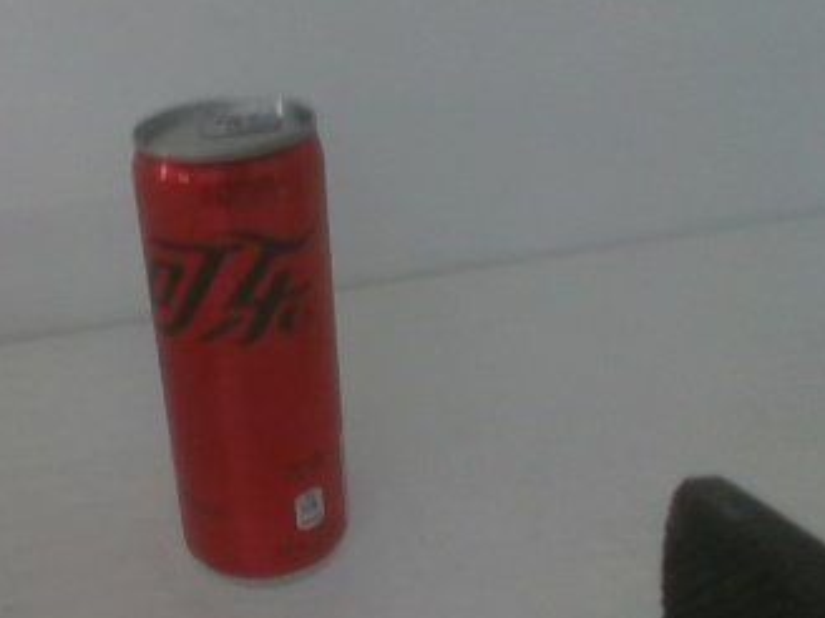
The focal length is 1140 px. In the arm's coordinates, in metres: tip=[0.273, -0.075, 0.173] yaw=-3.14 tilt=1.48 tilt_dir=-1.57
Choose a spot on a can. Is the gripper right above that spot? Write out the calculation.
Can: at (237, 335)
Going straight down, the gripper lands: below the image
Gap right in the image ≈ -0.015 m
Gap up in the image ≈ 0.183 m
Image right, in the arm's axes = (cos(yaw), sin(yaw)) = (cos(-3.14), sin(-3.14)) = (-1.000, -0.002)
Image up, in the arm's axes = (-sin(yaw), cos(yaw)) = (0.002, -1.000)
Move = gap right × image right + gap up × image up = -0.015 × (-1.000, -0.002) + 0.183 × (0.002, -1.000) = (0.015, -0.183) m
Goal = tip + move = (0.273, -0.075) + (0.015, -0.183) = (0.288, -0.258) m
Length of the move = √(0.015² + (-0.183)²) = 0.184 m
Lined up (within 0.02 m)? 0.184 ≥ 0.02, so no
